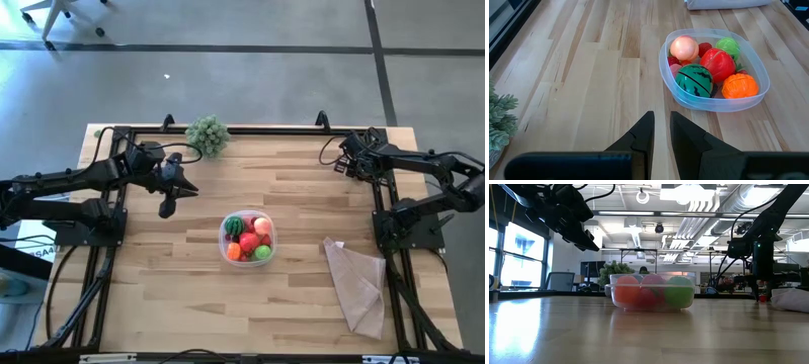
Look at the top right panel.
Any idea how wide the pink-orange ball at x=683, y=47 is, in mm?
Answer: 52 mm
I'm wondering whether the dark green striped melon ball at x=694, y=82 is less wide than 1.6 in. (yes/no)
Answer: no
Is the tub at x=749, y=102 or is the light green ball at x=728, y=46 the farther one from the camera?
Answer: the light green ball
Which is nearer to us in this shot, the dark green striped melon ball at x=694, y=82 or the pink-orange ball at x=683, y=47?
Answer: the dark green striped melon ball
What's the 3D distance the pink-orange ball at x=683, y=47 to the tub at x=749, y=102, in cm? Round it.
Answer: 14 cm
